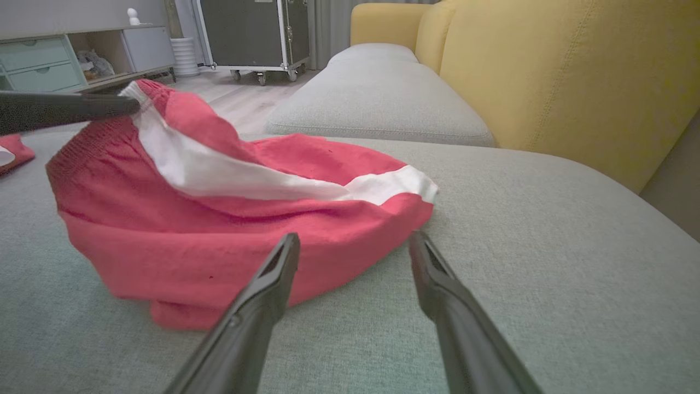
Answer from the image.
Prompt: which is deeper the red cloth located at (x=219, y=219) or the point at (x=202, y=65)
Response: The point at (x=202, y=65) is further away.

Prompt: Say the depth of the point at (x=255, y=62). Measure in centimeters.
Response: Looks like 239.4cm.

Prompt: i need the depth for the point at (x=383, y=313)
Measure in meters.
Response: I'd estimate 0.177m.

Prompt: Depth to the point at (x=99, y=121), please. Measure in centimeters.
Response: Depth: 16.7cm.

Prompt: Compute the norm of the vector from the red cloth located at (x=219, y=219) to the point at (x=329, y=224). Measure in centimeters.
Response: It's about 7.6cm.

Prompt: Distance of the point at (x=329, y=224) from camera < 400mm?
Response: Yep.

